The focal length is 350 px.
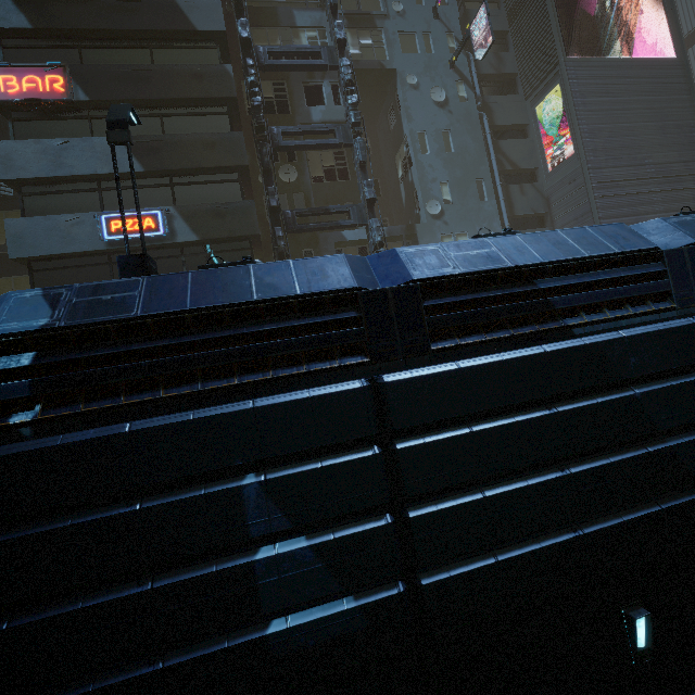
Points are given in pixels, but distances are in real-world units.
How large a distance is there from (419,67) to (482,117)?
204 inches

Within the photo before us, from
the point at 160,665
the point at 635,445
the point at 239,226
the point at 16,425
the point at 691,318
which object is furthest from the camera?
the point at 239,226

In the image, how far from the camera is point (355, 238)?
60.1 feet

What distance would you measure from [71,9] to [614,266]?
21209 millimetres

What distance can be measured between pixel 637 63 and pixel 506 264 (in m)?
26.1

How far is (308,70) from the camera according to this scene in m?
16.9

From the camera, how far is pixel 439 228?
63.2 ft

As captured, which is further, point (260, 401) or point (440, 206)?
point (440, 206)

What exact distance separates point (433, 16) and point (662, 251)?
22.3m

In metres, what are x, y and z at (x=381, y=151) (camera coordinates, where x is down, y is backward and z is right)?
(-13.42, -23.80, 2.34)

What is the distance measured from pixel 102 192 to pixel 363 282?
13.8 m

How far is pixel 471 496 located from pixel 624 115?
2637 cm

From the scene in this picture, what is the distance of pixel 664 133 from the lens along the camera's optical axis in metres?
20.8

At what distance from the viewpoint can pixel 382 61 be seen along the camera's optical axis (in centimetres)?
1948

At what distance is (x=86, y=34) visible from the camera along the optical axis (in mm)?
14031

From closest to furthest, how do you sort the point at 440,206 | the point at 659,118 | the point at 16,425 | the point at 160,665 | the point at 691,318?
the point at 160,665 < the point at 16,425 < the point at 691,318 < the point at 440,206 < the point at 659,118

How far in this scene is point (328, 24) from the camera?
62.5ft

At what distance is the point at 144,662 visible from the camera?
4152mm

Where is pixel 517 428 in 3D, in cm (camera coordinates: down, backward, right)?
(122, -523, 256)

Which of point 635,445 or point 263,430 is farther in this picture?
point 635,445

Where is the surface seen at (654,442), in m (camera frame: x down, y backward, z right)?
(1.57, -5.75, 5.07)

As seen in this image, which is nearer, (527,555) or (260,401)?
(260,401)

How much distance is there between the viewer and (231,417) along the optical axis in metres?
4.50
